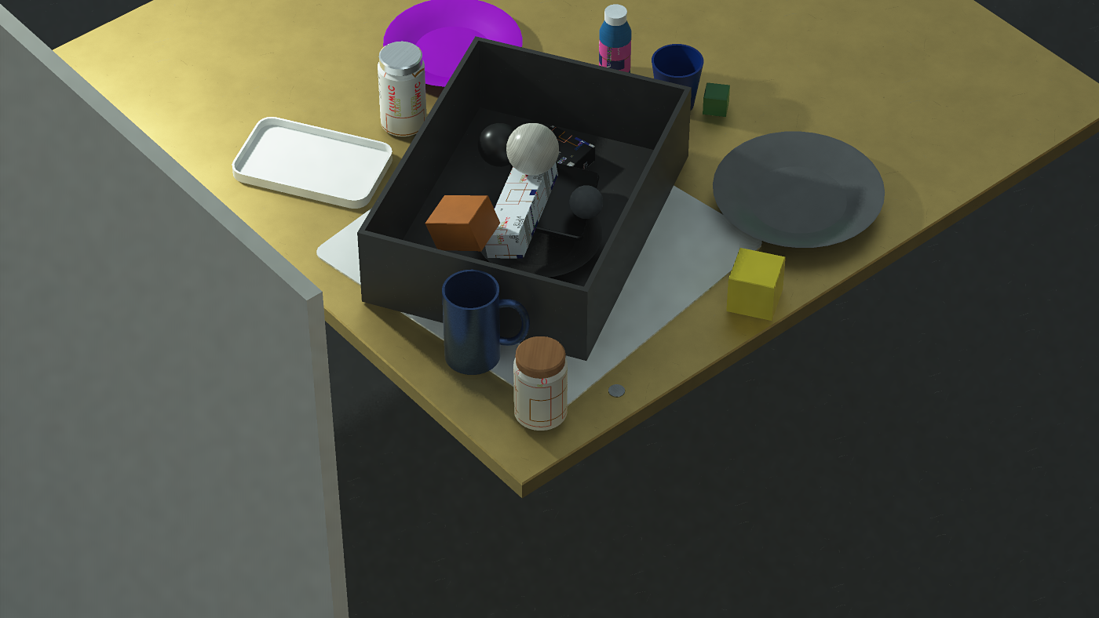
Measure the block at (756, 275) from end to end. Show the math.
Physical span: about 8.0 cm
Edges: (748, 316), (762, 253)
Span in pixels = sqrt((762 - 748)^2 + (316 - 253)^2) = 65 px
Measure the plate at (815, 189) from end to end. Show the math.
Physical span: about 22.2 cm
Edges: (713, 189), (884, 189)
Span in pixels = 884 - 713 = 171 px
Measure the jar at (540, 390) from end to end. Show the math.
Physical span: about 11.6 cm
Edges: (540, 336), (540, 430)
Span in pixels = 430 - 336 = 94 px
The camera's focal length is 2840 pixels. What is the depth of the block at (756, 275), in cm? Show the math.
Depth = focal length * physical span / span in pixels = 2840 * 8.0 / 65 = 349.5 cm
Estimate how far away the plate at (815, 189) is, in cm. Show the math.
Depth = focal length * physical span / span in pixels = 2840 * 22.2 / 171 = 368.7 cm
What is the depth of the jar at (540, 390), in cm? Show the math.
Depth = focal length * physical span / span in pixels = 2840 * 11.6 / 94 = 350.5 cm
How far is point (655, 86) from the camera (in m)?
3.683
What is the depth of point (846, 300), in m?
4.852
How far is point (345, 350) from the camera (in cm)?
476.9
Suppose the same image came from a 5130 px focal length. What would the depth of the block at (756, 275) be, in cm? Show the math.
Depth = focal length * physical span / span in pixels = 5130 * 8.0 / 65 = 631.4 cm
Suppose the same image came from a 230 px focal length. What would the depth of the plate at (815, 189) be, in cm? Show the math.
Depth = focal length * physical span / span in pixels = 230 * 22.2 / 171 = 29.9 cm
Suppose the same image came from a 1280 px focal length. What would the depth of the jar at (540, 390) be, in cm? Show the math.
Depth = focal length * physical span / span in pixels = 1280 * 11.6 / 94 = 158.0 cm
